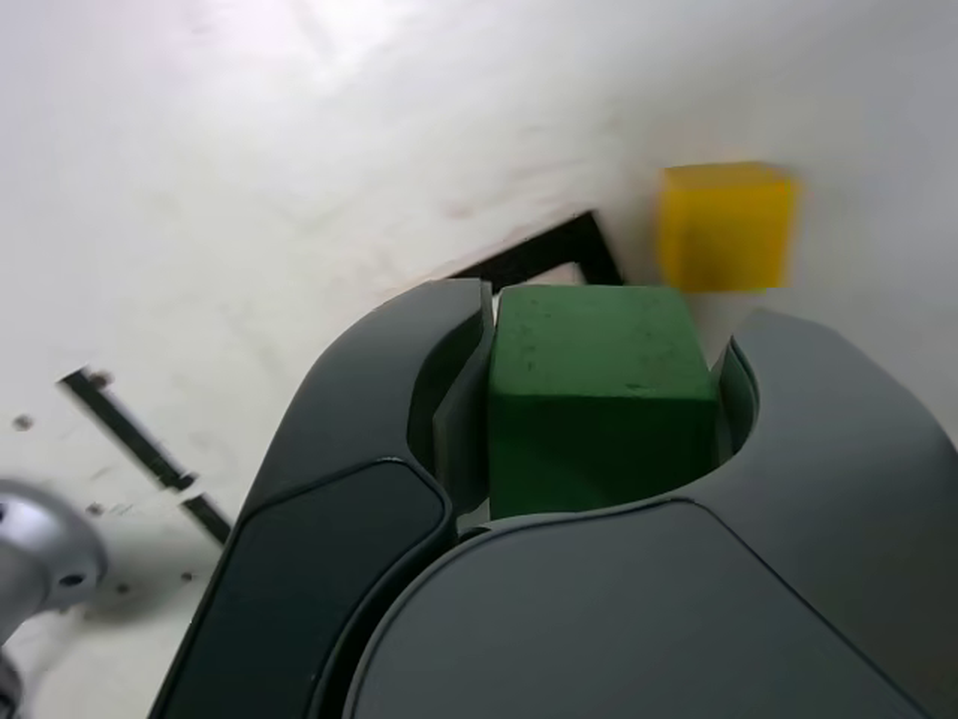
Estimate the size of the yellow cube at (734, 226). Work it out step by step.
Actual span ≈ 4.7 cm
Opposite edges: (659, 226), (791, 226)
Span in pixels = 791 - 659 = 132 px
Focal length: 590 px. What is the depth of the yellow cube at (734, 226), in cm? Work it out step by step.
Distance from the camera = focal length · actual span / span in pixels = 590 · 4.7 / 132 = 21.0 cm
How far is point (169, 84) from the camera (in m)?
0.23
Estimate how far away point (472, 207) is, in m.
0.25
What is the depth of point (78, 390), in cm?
31.2
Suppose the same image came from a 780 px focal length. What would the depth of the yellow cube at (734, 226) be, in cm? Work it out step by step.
Distance from the camera = focal length · actual span / span in pixels = 780 · 4.7 / 132 = 27.8 cm
